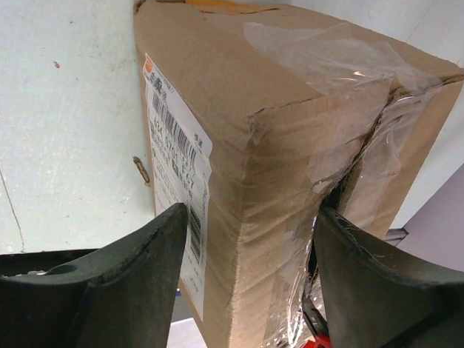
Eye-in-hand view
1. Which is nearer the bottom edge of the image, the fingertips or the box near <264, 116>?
the fingertips
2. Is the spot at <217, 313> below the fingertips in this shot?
yes
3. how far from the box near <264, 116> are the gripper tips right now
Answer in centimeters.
7.5
